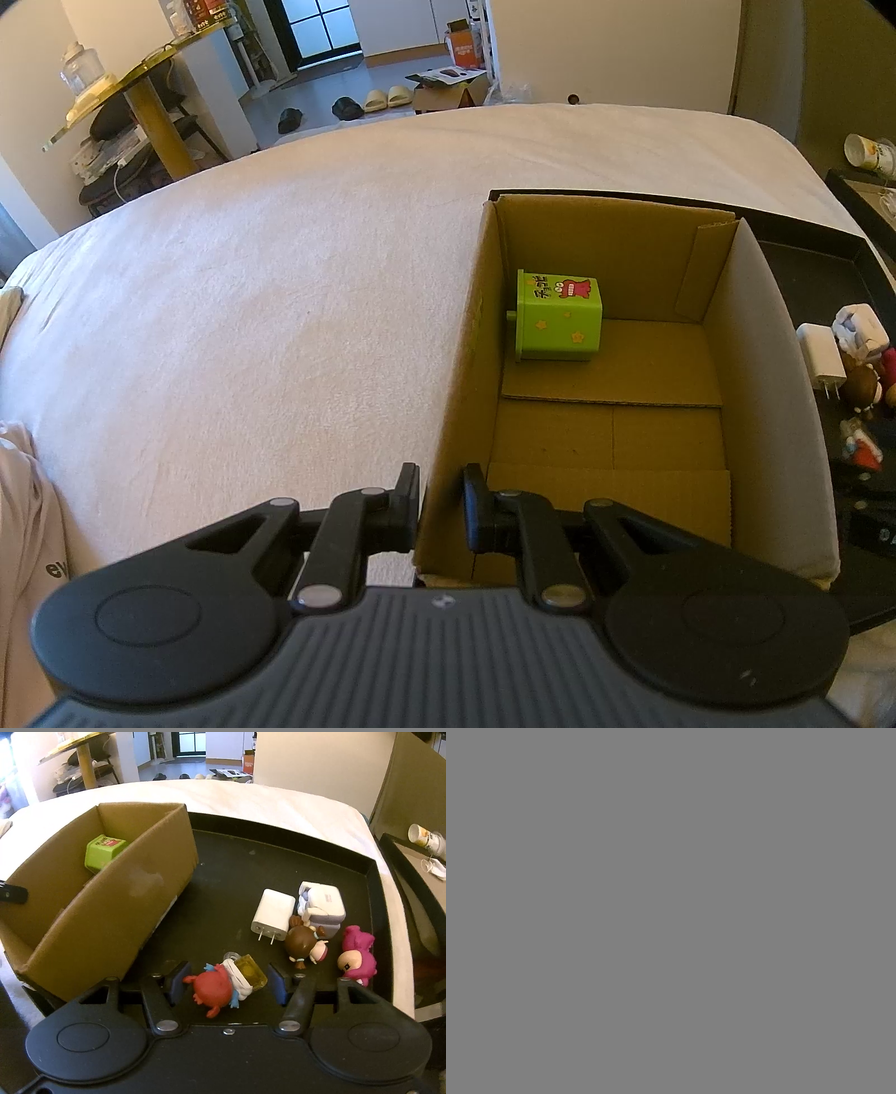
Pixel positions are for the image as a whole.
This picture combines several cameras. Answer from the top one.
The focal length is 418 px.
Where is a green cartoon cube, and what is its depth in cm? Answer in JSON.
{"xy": [560, 325], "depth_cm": 21.8}
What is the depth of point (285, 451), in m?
0.260
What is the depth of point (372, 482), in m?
0.238
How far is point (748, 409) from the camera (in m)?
0.175
